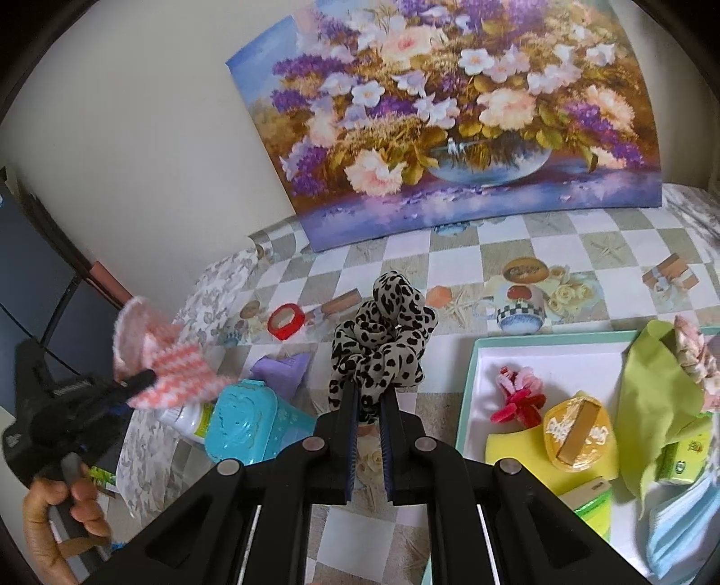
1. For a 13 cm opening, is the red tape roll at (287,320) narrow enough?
Yes.
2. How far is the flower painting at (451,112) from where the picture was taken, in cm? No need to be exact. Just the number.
26
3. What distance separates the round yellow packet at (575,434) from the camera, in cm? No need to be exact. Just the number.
12
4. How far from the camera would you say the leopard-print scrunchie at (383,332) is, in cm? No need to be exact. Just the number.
14
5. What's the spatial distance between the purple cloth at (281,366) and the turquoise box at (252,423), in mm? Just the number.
112
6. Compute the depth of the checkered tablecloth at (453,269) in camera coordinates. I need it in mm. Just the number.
313
